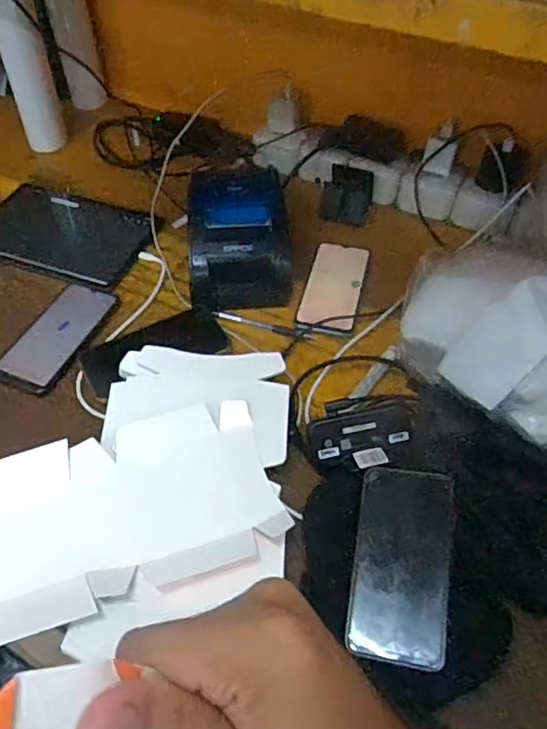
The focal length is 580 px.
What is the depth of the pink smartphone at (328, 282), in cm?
74.1
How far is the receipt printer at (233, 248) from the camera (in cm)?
72.8
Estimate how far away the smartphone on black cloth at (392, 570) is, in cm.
48.9
